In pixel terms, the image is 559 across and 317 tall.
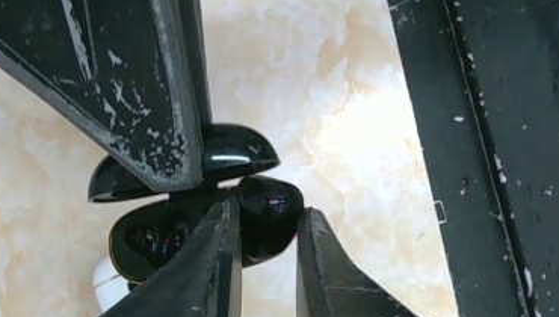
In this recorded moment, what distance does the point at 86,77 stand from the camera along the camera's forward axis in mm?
160

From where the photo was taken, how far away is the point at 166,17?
0.15m

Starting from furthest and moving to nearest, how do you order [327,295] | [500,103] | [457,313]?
1. [500,103]
2. [457,313]
3. [327,295]

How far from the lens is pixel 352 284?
0.10m

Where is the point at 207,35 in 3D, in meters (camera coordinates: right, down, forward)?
(-0.046, -0.079, 0.415)

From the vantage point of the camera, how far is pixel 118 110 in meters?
0.16

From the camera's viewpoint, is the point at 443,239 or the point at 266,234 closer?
the point at 266,234

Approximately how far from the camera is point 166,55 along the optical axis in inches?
6.15

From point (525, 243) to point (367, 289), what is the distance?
0.30m

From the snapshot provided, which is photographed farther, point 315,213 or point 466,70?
point 466,70

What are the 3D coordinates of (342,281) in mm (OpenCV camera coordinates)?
(9, 18, 99)

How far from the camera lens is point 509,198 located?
0.37 m

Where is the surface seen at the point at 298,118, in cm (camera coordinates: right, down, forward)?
(1.1, -2.4, 39.6)

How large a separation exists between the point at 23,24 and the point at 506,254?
30.2 centimetres

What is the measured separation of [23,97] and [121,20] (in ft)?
0.94

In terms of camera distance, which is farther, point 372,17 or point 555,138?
point 372,17

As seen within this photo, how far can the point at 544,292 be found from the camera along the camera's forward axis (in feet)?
1.18

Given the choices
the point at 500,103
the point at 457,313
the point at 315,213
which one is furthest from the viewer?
the point at 500,103

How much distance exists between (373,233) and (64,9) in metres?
0.26

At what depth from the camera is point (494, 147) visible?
1.246ft

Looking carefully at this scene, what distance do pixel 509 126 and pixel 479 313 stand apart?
10.8 centimetres

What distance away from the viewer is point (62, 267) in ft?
1.27

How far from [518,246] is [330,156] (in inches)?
4.61
